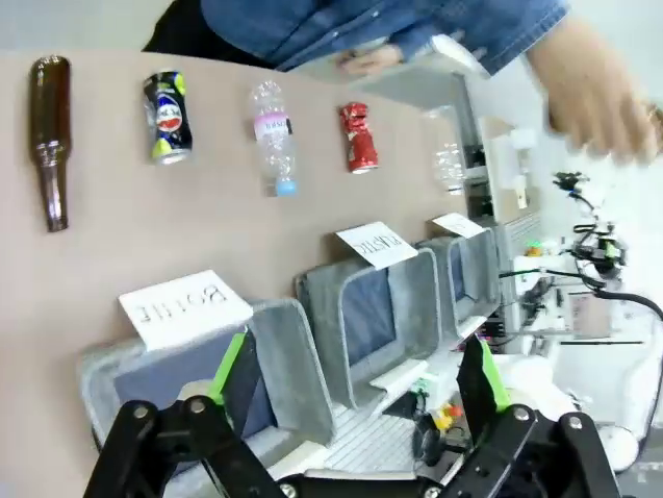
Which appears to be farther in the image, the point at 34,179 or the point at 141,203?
the point at 141,203

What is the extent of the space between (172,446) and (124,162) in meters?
0.410

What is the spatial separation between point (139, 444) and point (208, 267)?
0.421m

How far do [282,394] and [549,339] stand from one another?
2.340 meters

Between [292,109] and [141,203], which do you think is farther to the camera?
[292,109]

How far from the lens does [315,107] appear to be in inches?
25.64

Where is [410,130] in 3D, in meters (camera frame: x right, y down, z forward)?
(0.193, -0.289, 0.881)

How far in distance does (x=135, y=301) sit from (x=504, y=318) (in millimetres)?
2121

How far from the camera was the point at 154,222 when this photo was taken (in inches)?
17.11

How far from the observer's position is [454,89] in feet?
10.739

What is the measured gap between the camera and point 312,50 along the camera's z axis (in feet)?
2.032

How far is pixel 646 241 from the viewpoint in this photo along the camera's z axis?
2.525 metres

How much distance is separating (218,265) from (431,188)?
2.030ft

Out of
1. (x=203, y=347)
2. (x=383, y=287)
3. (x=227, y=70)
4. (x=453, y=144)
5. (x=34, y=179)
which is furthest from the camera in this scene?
(x=453, y=144)

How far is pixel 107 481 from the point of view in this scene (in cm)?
6.8

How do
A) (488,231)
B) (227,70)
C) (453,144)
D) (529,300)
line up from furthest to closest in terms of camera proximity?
(529,300) → (453,144) → (488,231) → (227,70)

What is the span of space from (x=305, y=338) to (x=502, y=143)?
1.897m

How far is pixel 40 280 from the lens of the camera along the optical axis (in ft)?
1.071

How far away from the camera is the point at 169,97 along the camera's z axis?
1.321 feet

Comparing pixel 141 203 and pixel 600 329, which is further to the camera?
pixel 600 329

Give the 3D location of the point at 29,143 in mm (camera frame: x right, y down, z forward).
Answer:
(-315, -112, 294)

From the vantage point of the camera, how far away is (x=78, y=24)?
973 mm

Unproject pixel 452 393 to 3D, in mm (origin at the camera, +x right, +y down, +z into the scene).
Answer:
(353, 420, 1011)
